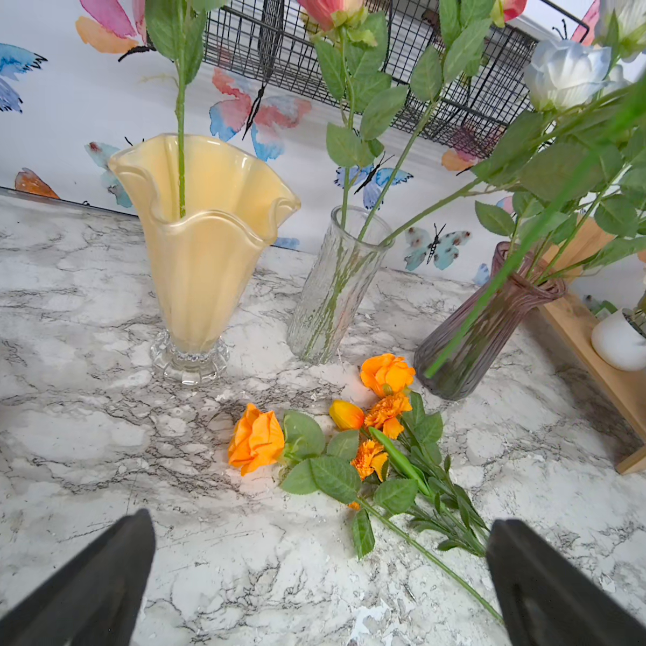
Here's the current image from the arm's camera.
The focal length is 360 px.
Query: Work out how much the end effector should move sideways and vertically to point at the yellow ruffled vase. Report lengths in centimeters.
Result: left 8.8 centimetres, then up 1.4 centimetres
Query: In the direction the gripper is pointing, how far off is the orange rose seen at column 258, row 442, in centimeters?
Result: roughly 21.1 centimetres
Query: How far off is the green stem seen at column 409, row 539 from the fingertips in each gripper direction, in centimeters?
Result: right 9.4 centimetres, then down 26.5 centimetres, then forward 18.2 centimetres
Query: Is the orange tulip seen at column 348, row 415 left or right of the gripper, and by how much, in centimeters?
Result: right 3.5 centimetres
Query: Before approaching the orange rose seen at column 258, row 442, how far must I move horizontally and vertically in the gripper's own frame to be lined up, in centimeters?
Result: left 6.0 centimetres, then down 16.8 centimetres
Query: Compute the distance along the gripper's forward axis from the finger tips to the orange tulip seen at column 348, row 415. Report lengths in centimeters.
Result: roughly 27.9 centimetres
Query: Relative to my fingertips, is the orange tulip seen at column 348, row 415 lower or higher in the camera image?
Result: higher
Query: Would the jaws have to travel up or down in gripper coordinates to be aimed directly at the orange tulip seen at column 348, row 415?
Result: down
